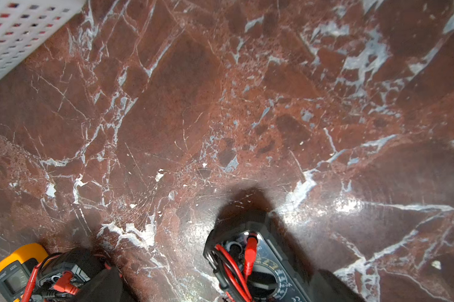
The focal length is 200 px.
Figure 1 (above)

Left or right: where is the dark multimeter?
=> left
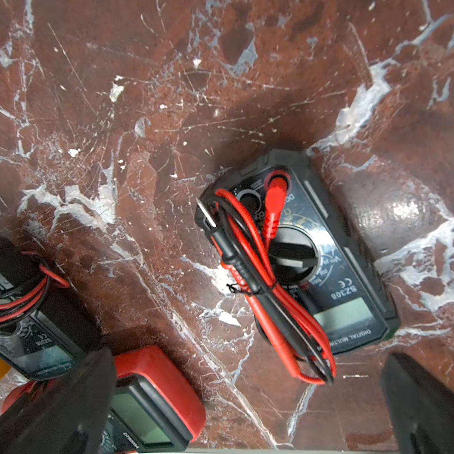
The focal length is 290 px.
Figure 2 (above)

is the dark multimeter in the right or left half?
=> right
